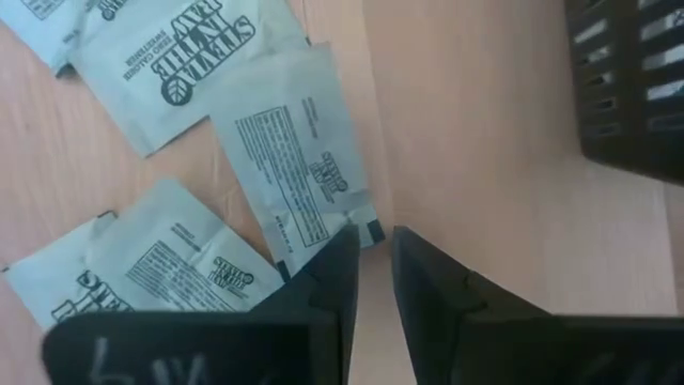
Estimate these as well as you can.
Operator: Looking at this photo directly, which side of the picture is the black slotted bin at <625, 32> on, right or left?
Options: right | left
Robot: right
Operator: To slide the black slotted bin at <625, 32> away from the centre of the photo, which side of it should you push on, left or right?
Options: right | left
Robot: left
